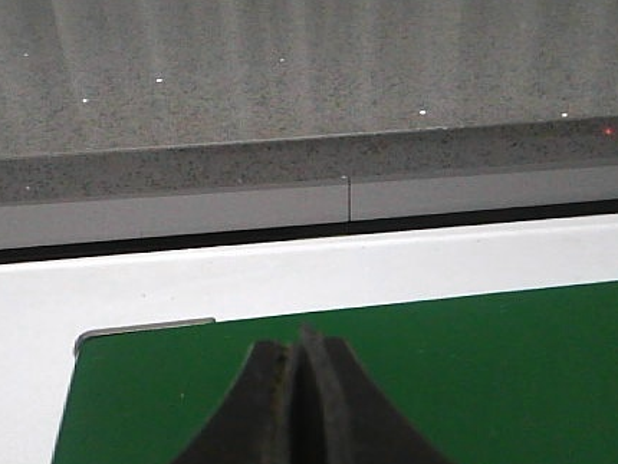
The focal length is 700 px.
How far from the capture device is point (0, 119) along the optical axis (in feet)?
1.99

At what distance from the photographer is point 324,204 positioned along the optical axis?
59.5 cm

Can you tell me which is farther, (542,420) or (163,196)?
(163,196)

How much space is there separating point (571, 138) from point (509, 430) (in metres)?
0.31

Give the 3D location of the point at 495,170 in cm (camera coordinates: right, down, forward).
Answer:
(15.4, -5.1, 58.7)

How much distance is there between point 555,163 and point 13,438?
45.2cm

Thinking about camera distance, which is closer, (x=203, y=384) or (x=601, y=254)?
(x=203, y=384)

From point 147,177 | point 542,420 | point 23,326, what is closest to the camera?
point 542,420

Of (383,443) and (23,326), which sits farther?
(23,326)

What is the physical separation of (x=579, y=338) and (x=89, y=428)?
0.26 meters

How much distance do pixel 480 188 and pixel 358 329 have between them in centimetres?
25.0

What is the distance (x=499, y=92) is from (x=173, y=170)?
287 millimetres

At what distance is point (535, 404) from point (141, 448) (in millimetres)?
189

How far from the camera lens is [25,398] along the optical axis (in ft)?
1.50

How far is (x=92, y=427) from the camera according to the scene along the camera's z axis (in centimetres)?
34.3

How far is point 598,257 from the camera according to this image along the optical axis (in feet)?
1.85

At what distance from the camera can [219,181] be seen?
22.47 inches

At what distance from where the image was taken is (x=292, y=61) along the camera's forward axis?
709 millimetres

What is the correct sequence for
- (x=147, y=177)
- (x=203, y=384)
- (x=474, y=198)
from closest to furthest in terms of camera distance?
(x=203, y=384) → (x=147, y=177) → (x=474, y=198)

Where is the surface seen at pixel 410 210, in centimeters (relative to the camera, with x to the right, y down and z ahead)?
(8.7, -1.9, 60.6)

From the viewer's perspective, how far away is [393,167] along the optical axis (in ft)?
1.89

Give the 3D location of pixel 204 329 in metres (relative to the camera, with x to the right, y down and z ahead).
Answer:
(-0.059, 0.056, 0.401)

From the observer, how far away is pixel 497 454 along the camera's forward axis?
32.2 cm
